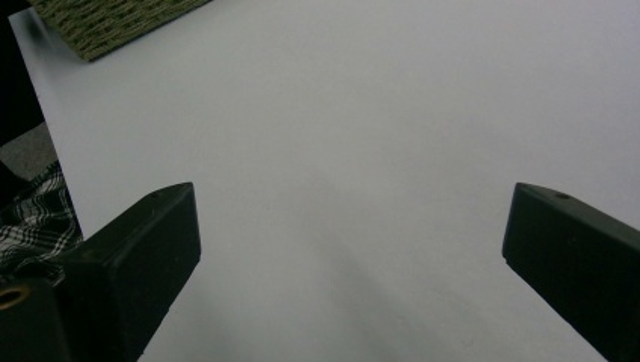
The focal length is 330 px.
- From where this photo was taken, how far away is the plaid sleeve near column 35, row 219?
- I'd say 32.3 centimeters.
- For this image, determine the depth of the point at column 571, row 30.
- Maybe 25.4 centimeters.
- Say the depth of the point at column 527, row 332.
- Around 15.5 centimeters.
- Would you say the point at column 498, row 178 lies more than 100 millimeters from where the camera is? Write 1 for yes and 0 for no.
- 1
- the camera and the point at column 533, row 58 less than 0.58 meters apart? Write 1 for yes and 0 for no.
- 1
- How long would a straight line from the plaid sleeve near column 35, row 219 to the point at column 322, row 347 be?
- Roughly 32.7 centimeters.
